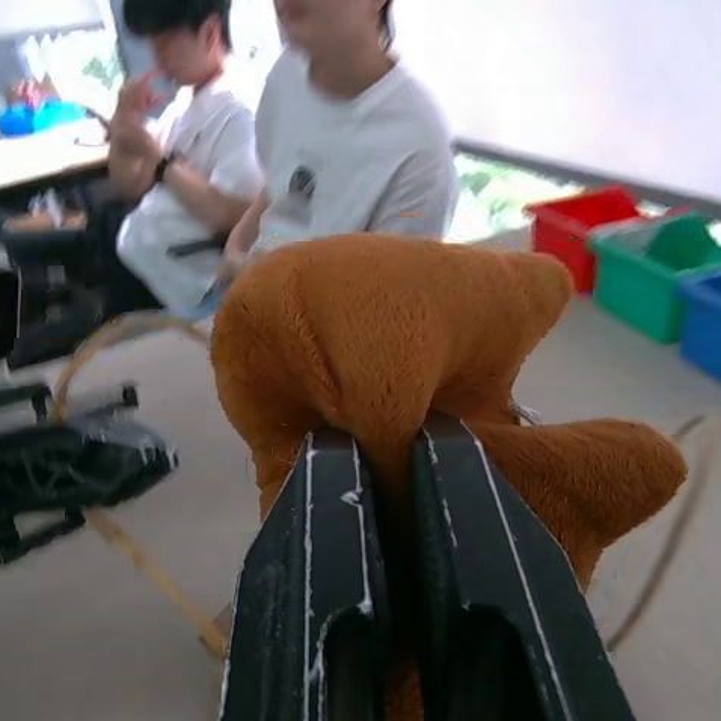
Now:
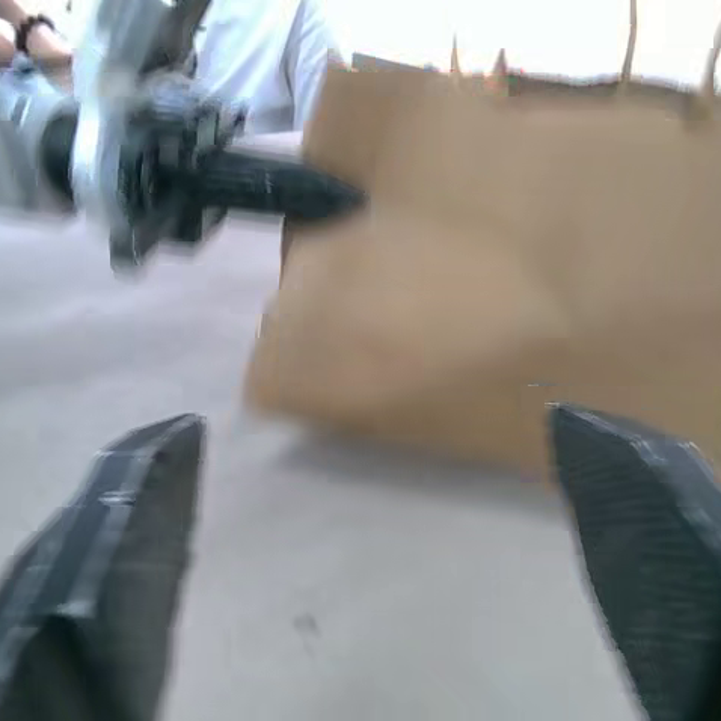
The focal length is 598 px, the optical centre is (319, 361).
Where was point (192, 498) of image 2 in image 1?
on the gripper
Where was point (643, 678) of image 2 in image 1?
on the gripper
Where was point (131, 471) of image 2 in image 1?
on the gripper
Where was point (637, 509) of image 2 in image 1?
on the gripper
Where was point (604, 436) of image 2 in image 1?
on the gripper
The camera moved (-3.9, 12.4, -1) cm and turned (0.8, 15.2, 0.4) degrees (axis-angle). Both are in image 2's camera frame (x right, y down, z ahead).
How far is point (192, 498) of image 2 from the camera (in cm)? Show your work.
Same point in image 1: it moves with the camera, so can't triangulate
Depth by eye ≈ 9.4 cm
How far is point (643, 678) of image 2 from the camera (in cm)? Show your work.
Same point in image 1: it moves with the camera, so can't triangulate
Depth by eye ≈ 7.1 cm
